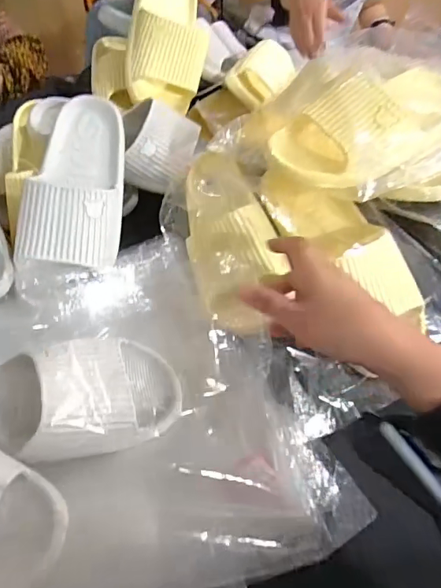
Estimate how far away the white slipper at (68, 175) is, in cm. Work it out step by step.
Opposite edges: (75, 96), (65, 266)
True span across the line of sight ≈ 19.8 cm
Apparent span = √((75 − 65)² + (266 − 96)²) = 170 px
Focal length ≈ 460 px
Distance from the camera = focal length × true span / apparent span = 460 × 19.8 / 170 = 53.6 cm
